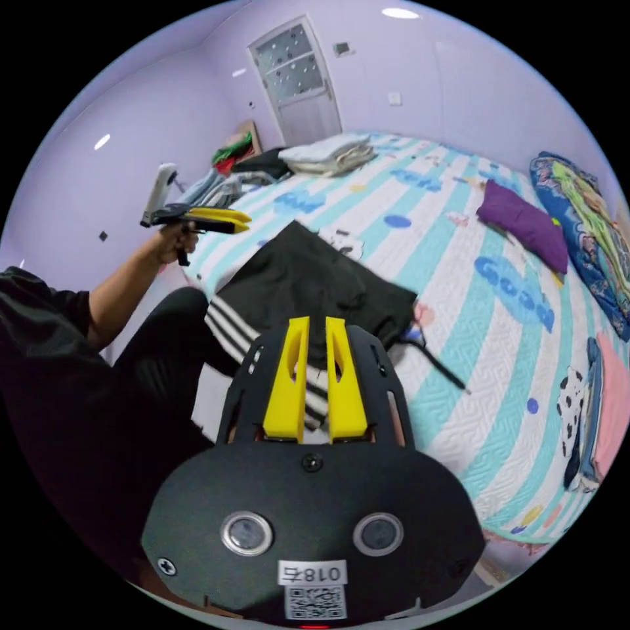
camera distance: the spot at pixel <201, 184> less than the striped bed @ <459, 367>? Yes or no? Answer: no
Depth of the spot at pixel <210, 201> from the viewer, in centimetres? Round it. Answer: 59 centimetres
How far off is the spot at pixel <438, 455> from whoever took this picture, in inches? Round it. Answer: 7 inches
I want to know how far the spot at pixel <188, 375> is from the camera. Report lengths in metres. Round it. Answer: 0.38 metres
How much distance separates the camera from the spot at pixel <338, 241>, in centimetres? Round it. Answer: 40 centimetres
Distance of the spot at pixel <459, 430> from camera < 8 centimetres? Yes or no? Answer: no
